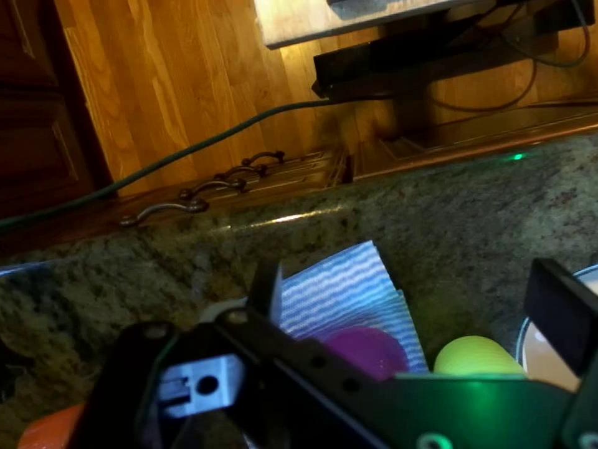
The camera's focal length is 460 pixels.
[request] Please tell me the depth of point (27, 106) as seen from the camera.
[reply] 0.997 meters
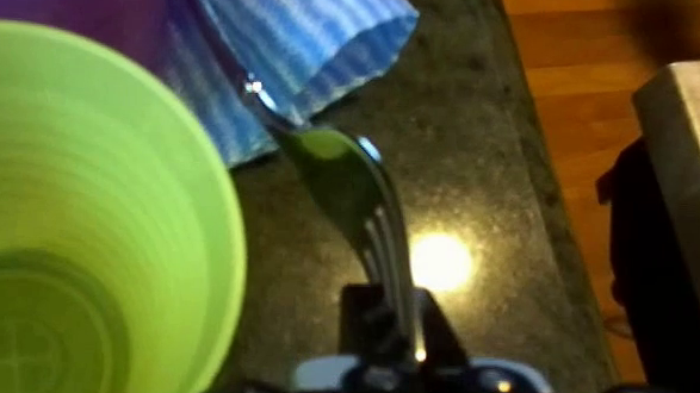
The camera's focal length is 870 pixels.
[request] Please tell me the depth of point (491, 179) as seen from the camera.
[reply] 0.260 meters
